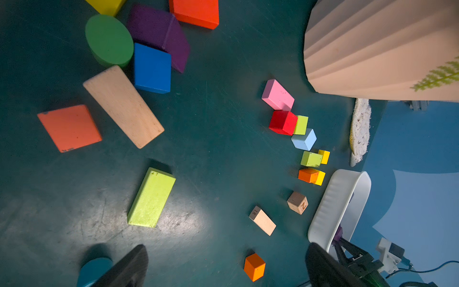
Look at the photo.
**Question:** If rows were numbered upward starting from the bottom edge, which of the red cube located at <282, 124> or the purple brick located at <153, 26> would be in a higher-numbered row?
**Answer:** the purple brick

**Question:** Counting pixel columns from the left edge, does the purple brick located at <153, 26> sit in a higher-numbered column than the red-orange block located at <69, 124>?
**Answer:** yes

**Question:** If one person said the red cube located at <282, 124> is left of the plain wooden block located at <110, 88> and another said the plain wooden block located at <110, 88> is left of the red cube located at <282, 124>, which claim would be right, the first claim or the second claim?
**Answer:** the second claim

**Question:** If the arm must stay on the far side of the red cube located at <282, 124> from the purple brick located at <153, 26>, which side of the red cube located at <282, 124> should it be on, right or left?
**Answer:** right

**Question:** Does the left side of the frame lie nearer to the plain wooden block located at <110, 88> than the right side does?
**Answer:** yes

